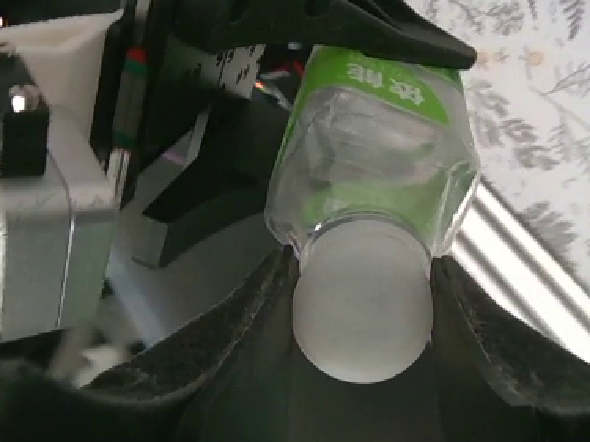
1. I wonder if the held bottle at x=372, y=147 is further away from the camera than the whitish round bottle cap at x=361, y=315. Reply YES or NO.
YES
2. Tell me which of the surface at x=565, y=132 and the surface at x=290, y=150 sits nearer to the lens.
The surface at x=290, y=150
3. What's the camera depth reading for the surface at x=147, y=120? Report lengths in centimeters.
Roughly 17.5 cm
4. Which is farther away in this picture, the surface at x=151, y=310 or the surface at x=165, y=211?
The surface at x=151, y=310
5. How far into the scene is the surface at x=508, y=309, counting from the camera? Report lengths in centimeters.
Roughly 44.5 cm
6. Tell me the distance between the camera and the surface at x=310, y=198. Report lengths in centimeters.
Roughly 16.7 cm
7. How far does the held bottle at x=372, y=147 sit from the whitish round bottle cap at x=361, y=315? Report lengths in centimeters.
Roughly 5.4 cm
